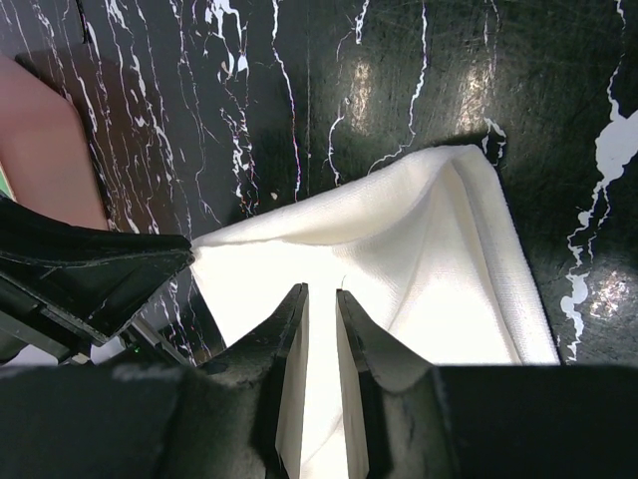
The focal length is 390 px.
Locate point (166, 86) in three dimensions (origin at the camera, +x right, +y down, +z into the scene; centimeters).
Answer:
(-10.8, -10.9, 26.7)

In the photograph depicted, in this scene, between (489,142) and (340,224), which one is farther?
(340,224)

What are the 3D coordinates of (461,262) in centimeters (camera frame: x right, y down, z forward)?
(5.5, 0.8, 15.5)

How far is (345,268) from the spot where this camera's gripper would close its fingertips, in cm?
5.1

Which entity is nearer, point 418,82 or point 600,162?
point 600,162

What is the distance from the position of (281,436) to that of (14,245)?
9.32 inches

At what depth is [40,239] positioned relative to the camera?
243 mm

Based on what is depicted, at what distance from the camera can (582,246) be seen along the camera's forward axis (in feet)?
0.424

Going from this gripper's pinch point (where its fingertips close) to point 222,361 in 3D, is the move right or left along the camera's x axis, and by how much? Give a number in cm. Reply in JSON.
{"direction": "left", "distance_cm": 1.8}

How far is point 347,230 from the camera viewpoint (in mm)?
185

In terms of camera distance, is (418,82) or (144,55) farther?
(144,55)

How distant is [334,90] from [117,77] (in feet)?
0.761

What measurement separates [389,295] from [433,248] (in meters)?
0.035

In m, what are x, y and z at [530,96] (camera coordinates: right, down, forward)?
(0.066, -0.047, 0.122)

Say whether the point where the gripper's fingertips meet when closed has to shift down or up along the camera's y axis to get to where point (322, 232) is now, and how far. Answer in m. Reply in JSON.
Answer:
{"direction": "up", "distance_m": 0.025}

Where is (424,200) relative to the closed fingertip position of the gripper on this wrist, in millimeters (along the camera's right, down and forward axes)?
(41, -36, 1)

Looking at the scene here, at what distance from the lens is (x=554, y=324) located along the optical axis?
147 millimetres

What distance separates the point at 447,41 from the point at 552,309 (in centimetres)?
10.5

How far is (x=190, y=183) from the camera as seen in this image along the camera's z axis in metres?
0.298

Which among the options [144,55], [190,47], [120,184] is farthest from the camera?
[120,184]

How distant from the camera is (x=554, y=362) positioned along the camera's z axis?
0.488 feet

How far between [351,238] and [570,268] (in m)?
0.090

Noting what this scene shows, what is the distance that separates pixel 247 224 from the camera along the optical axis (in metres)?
0.241

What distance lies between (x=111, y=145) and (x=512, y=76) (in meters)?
0.375

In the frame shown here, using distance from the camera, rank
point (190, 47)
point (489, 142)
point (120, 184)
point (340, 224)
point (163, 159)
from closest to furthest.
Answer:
point (489, 142) < point (340, 224) < point (190, 47) < point (163, 159) < point (120, 184)

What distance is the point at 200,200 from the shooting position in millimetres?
298

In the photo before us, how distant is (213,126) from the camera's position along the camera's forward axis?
0.811 ft
